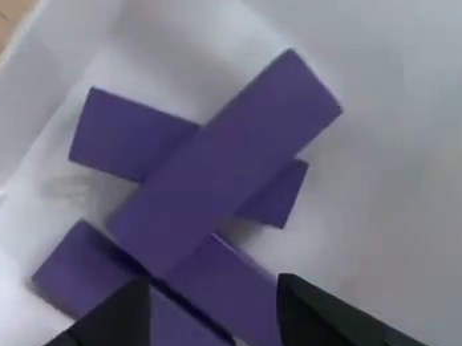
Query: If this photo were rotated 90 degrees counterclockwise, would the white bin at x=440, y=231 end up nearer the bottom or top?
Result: top
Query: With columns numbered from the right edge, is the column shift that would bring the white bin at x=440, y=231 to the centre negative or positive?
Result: positive
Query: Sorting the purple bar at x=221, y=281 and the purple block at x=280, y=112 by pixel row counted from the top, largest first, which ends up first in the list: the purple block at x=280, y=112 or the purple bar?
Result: the purple bar
